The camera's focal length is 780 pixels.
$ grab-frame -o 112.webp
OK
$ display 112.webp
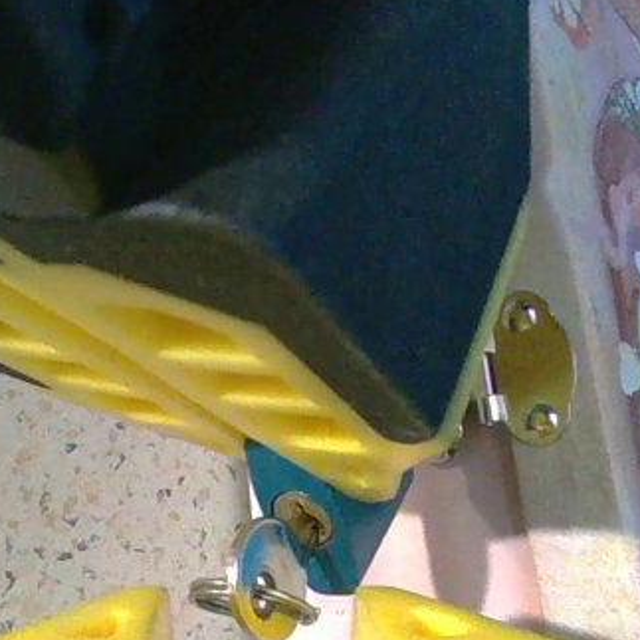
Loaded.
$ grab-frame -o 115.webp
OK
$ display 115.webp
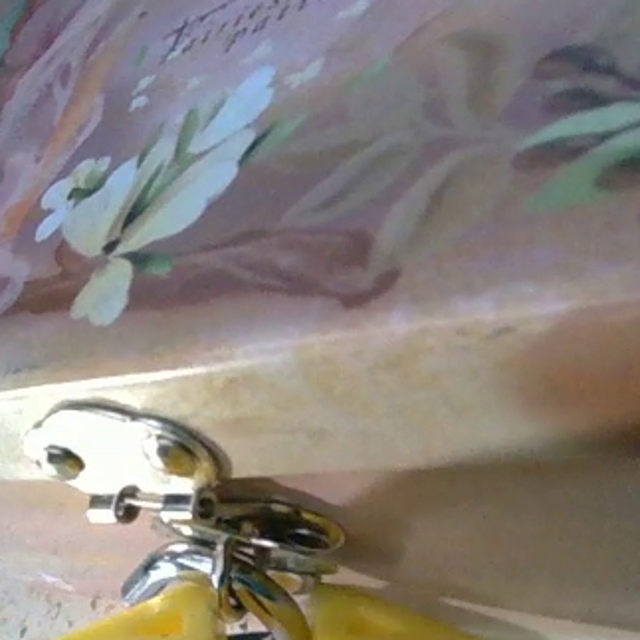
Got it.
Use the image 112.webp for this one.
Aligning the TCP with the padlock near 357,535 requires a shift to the right.
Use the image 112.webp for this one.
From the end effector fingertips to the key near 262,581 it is 5 mm.
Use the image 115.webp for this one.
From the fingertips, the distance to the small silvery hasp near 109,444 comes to 36 mm.
